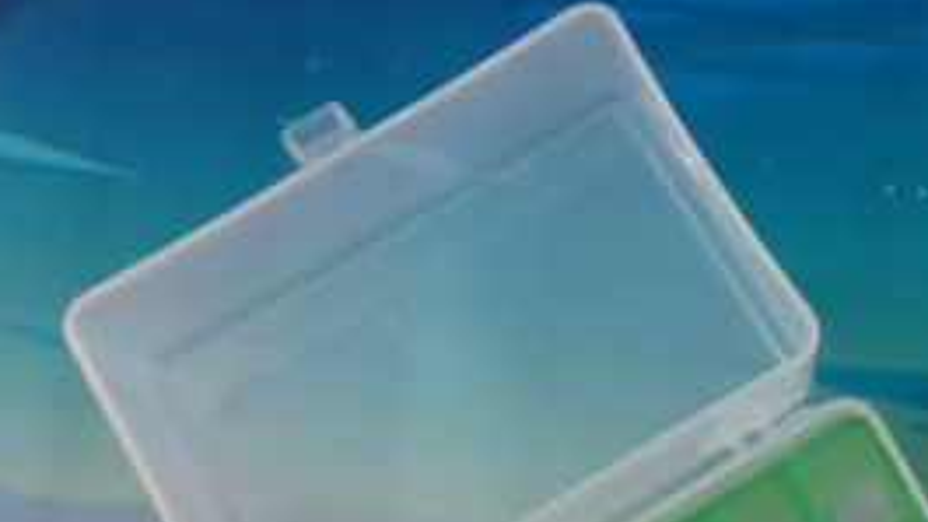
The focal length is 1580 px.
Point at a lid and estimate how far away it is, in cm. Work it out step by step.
Pixel: (481, 331)
Edges: (163, 517), (706, 162)
Size in the image = √((706 - 163)² + (517 - 162)²) = 649 px
True size ≈ 16.9 cm
Distance from the camera = focal length · true size / size in the image = 1580 · 16.9 / 649 = 41.1 cm
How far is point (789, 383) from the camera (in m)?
0.415
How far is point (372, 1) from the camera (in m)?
0.410
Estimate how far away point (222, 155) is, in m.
0.409
